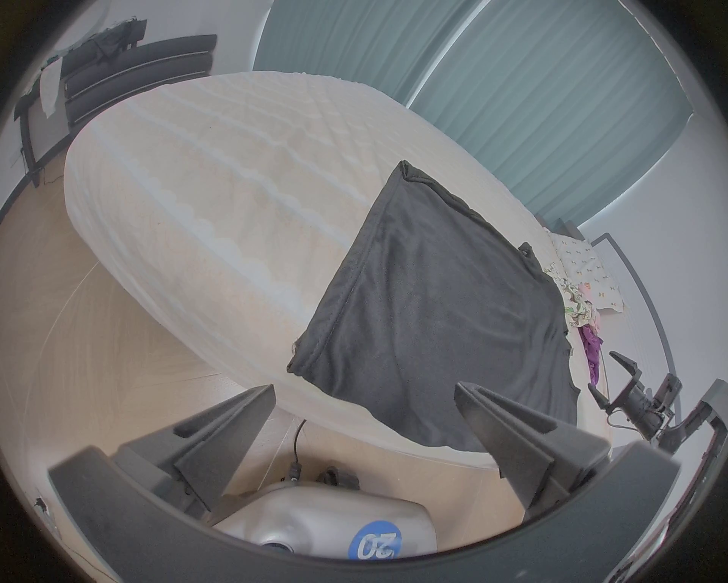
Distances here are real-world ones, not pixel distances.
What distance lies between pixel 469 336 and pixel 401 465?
1.824 ft

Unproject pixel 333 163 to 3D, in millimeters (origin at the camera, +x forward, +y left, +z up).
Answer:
(232, 39, 169)

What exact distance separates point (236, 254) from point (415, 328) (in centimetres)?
15.0

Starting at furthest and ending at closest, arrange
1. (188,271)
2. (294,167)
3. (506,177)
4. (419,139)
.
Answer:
(506,177), (419,139), (294,167), (188,271)

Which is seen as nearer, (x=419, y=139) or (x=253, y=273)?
(x=253, y=273)

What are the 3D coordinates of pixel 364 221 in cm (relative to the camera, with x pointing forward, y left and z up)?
(19.3, -0.1, 7.1)

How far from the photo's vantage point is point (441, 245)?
0.24 meters

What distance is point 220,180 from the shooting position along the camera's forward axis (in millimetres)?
144

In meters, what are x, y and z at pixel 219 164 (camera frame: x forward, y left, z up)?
(0.150, 0.146, 0.128)

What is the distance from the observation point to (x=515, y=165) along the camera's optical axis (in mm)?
1132

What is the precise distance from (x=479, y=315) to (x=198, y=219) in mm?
294

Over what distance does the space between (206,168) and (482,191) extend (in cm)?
72.3

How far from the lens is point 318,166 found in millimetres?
216

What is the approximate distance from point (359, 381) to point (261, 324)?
79mm

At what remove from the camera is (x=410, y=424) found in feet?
0.44

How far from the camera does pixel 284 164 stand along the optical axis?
19.0cm

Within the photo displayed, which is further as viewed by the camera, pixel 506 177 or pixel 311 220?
pixel 506 177

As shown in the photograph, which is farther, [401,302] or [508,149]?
[508,149]

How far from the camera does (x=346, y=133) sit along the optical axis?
11.74 inches

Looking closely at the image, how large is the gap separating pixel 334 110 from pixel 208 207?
0.41 meters

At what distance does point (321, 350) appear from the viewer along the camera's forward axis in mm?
128

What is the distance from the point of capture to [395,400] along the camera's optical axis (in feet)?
0.43

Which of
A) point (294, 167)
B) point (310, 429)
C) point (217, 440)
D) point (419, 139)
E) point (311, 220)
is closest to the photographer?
point (217, 440)
